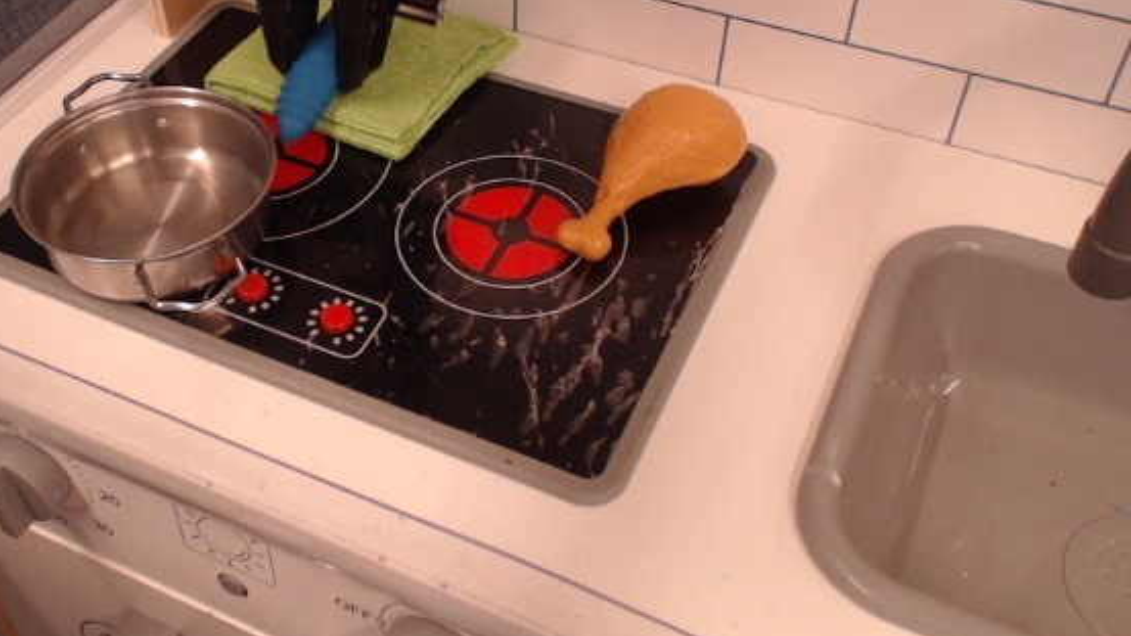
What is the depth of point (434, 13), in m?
0.496
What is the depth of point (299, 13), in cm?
52.8
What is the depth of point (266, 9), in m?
0.515
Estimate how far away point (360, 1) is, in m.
0.494
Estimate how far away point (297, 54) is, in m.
0.538
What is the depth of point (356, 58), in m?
0.512
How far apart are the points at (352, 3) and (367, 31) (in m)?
0.013
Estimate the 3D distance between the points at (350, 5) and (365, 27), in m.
0.011
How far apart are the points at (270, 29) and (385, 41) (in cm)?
4.8
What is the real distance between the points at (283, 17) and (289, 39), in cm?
1.4
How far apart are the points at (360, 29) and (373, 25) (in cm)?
0.5
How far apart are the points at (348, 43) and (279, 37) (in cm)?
3.3
